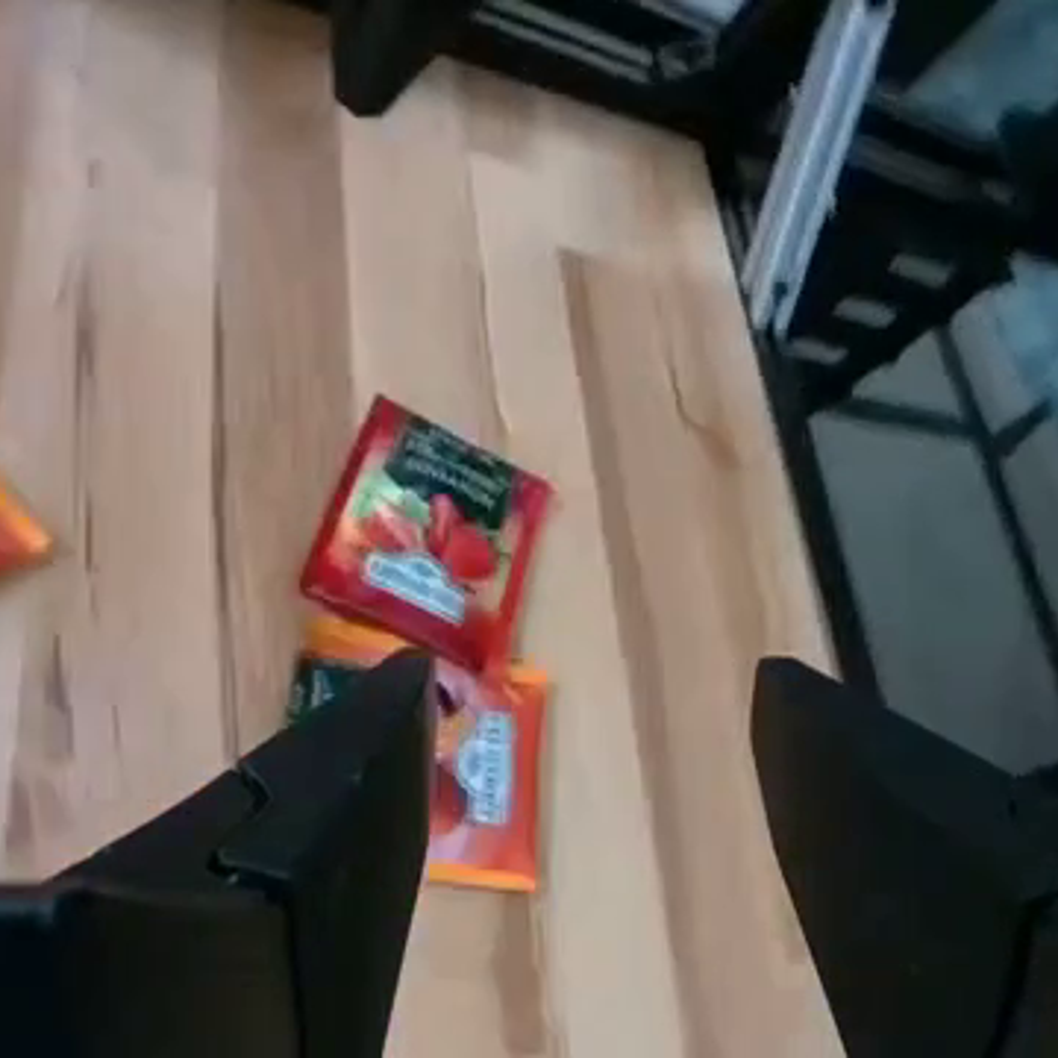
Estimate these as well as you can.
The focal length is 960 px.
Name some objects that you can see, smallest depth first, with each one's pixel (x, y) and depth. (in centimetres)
1. orange tea packet: [483, 815]; 26.5 cm
2. red tea packet: [427, 536]; 29.3 cm

